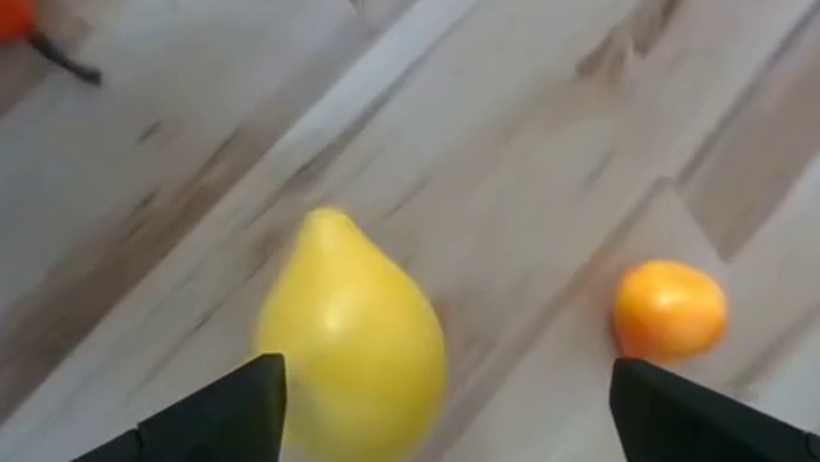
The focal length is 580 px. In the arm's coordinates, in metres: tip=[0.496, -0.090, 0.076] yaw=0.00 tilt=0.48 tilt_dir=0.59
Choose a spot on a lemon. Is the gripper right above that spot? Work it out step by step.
Lemon: at (350, 367)
Where the gripper would land: (410, 367)
Error right in the picture ≈ -0.014 m
Error up in the picture ≈ 0.000 m
Picture right, in the arm's axes = (cos(yaw), sin(yaw)) = (cos(0.00), sin(0.00)) = (1.000, 0.000)
Picture up, in the arm's axes = (-sin(yaw), cos(yaw)) = (0.000, 1.000)
Move = error right · picture right + error up · picture up = -0.014 · (1.000, 0.000) + 0.000 · (0.000, 1.000) = (-0.014, 0.000) m
Target = tip + move = (0.496, -0.090) + (-0.014, 0.000) = (0.482, -0.090) m
Distance to move = √((-0.014)² + 0.000²) = 0.014 m
Lined up (within 0.02 m)? 0.014 < 0.02, so yes
